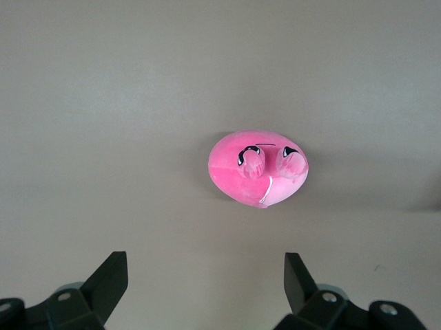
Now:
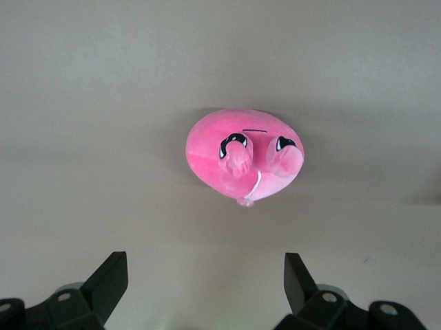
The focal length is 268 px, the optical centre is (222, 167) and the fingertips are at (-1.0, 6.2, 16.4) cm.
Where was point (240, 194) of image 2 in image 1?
[255, 200]
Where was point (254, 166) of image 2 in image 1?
[266, 172]
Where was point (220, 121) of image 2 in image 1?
[236, 139]
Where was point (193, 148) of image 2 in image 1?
[215, 162]
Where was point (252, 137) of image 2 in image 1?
[263, 148]
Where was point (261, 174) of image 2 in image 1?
[272, 179]
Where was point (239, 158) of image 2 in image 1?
[254, 162]
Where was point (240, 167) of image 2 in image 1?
[255, 169]
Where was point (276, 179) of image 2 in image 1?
[285, 183]
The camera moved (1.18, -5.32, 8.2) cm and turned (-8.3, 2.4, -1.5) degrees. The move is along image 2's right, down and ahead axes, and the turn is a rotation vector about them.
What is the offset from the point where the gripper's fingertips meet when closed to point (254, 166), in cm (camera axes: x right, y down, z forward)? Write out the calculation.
In image 1: (266, 172)
Lens distortion: small
Without the rotation = (266, 172) rotated by (8.3, -2.4, 1.5) degrees = (255, 134)
Parallax in y = 134 - 166 = -32 px
Pixels from centre = 134 - 167 = -33 px
Depth = (focal length * move down - pixels from centre * move ahead) / parallax = (268 * (-5.32) - (-33) * 8.2) / (-32) = (-1425.76 - (-270.6)) / (-32) = -1155.16 / (-32) = 36.1 cm
Right of the camera ≈ 4.3 cm
Down from the camera ≈ -0.3 cm
From the fingertips = (right, down, depth) - fingertips = (4.3, -0.3, 36.1) - (-1.0, 6.2, 16.4) = (5.3, -6.5, 19.7) cm
Between the fingers? no
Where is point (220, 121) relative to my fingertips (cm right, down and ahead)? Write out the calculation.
In image 1: (236, 139)
Lens distortion: small
Without the rotation = (236, 139) rotated by (8.3, -2.4, 1.5) degrees = (226, 99)
Parallax in y = 99 - 121 = -22 px
Pixels from centre = 99 - 167 = -68 px
Depth = (focal length * move down - pixels from centre * move ahead) / parallax = (268 * (-5.32) - (-68) * 8.2) / (-22) = (-1425.76 - (-557.6)) / (-22) = -868.16 / (-22) = 39.5 cm
Right of the camera = (x - centre x) * depth / focal length = (220 - 222) * 39.5 / 268 = -0.3 cm
Down from the camera = (y - centre y) * depth / focal length = (121 - 167) * 39.5 / 268 = -6.8 cm
From the fingertips = (right, down, depth) - fingertips = (-0.3, -6.8, 39.5) - (-1.0, 6.2, 16.4) = (0.7, -13.0, 23.1) cm
Between the fingers? no
